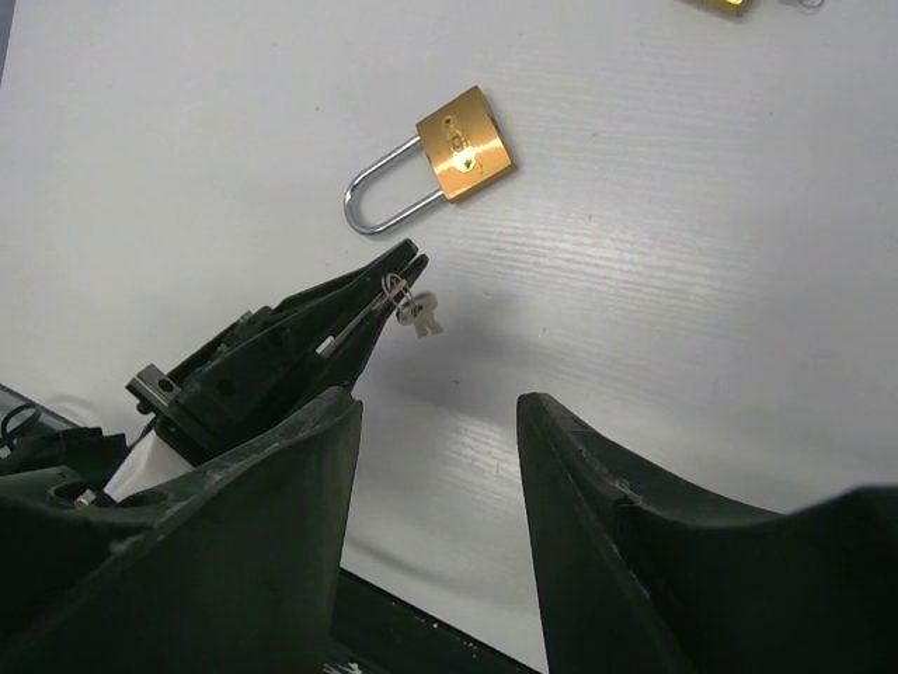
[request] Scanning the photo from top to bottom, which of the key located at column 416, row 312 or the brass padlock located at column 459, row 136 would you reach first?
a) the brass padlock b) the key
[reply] a
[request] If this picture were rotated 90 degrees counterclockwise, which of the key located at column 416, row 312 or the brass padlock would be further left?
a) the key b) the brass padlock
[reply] b
